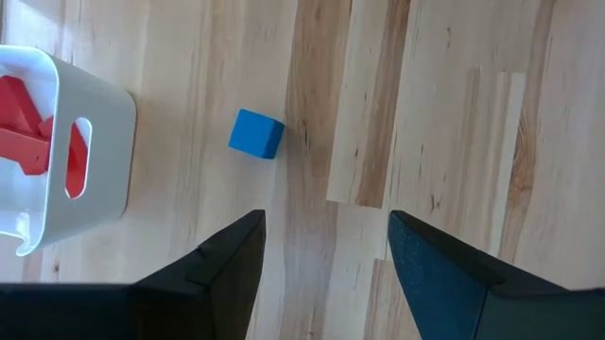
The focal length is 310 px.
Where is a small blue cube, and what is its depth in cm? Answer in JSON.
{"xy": [257, 131], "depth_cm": 22.6}
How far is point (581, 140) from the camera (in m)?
0.216
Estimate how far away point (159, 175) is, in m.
0.274
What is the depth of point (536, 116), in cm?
22.1
